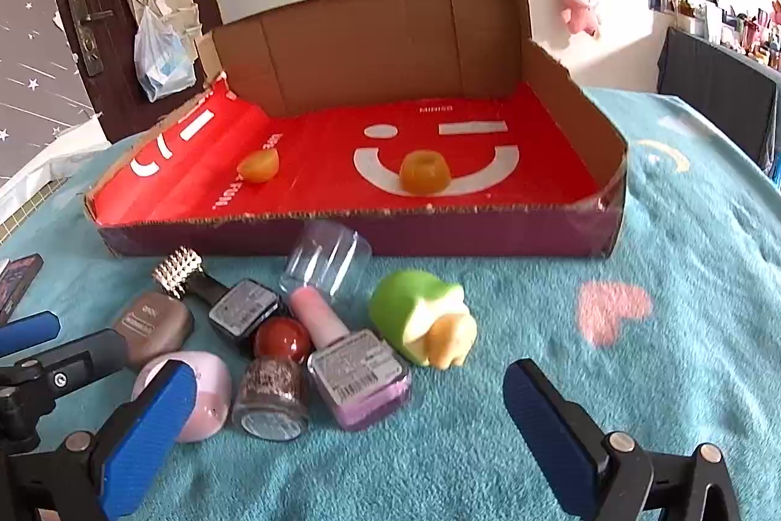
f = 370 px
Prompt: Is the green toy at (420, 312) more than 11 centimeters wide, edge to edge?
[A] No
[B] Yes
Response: [A] No

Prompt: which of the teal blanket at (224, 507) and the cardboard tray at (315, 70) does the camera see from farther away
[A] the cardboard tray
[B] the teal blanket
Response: [A] the cardboard tray

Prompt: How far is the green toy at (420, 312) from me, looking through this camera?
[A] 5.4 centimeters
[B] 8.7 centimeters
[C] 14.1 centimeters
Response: [C] 14.1 centimeters

